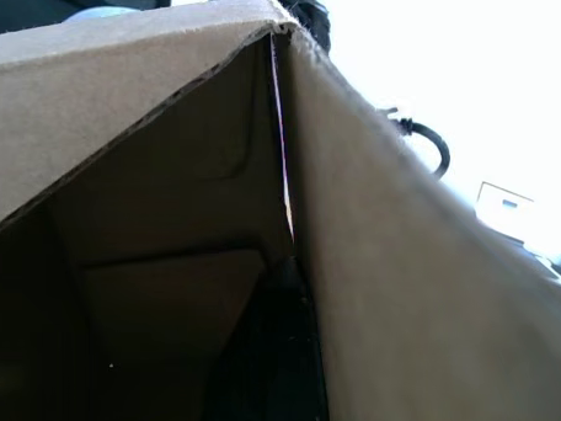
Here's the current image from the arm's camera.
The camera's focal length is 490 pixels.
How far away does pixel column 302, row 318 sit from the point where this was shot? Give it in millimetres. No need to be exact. 67 mm
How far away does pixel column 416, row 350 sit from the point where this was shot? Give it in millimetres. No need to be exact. 47 mm
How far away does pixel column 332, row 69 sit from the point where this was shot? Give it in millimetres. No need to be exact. 56 mm
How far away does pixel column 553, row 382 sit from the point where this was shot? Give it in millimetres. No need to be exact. 33 mm
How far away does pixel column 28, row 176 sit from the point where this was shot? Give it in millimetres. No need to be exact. 46 mm
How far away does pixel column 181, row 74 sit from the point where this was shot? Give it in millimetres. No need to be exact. 49 mm
